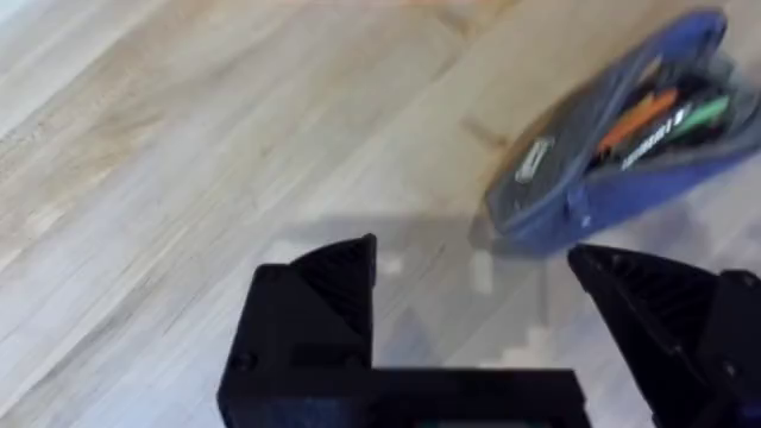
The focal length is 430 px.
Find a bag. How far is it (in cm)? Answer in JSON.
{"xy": [571, 178], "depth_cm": 29.3}
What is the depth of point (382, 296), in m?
0.363
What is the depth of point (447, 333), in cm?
35.9
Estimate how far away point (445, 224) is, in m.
0.371
